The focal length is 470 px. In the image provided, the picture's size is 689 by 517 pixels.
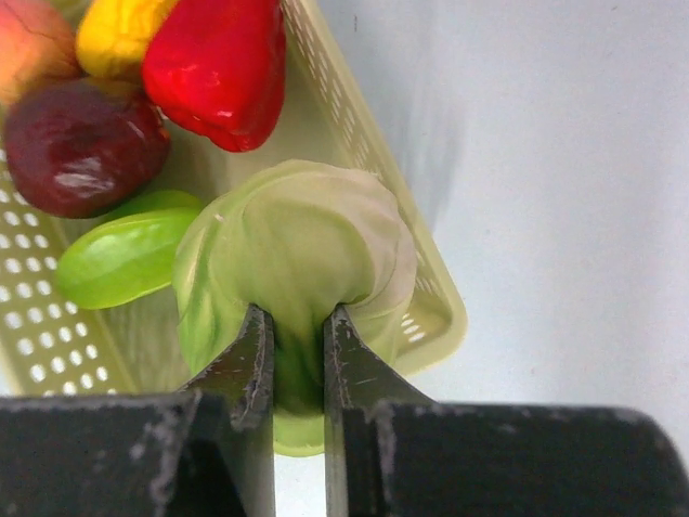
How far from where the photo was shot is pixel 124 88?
0.241 meters

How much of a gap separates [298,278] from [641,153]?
10.03 inches

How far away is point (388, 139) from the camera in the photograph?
291 mm

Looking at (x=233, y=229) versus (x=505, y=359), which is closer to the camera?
(x=233, y=229)

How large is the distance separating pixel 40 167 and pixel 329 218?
17.3cm

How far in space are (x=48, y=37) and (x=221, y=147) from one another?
0.111 m

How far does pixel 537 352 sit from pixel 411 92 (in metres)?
0.177

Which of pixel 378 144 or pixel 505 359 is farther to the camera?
pixel 505 359

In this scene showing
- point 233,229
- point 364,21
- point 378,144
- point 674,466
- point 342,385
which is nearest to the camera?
point 674,466

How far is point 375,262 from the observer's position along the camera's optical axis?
146 millimetres

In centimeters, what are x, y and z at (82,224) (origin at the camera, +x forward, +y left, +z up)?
(28.9, 17.1, 2.2)

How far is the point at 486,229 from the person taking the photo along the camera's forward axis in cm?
29.2

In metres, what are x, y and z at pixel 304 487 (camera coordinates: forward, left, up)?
(0.293, 0.026, -0.146)

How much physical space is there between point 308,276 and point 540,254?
20.1 centimetres

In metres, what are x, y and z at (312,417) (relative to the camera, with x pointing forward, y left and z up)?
(0.130, 0.009, -0.045)

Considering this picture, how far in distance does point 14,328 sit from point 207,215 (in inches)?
5.52

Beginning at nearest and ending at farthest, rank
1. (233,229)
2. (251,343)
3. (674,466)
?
(674,466) → (251,343) → (233,229)

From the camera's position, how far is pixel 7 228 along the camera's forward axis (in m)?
0.245

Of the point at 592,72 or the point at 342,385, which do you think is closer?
the point at 342,385

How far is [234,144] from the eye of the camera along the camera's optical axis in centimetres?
26.9

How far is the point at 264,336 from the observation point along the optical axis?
11.0 centimetres

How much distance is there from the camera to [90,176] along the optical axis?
0.230 meters

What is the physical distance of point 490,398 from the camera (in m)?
0.293
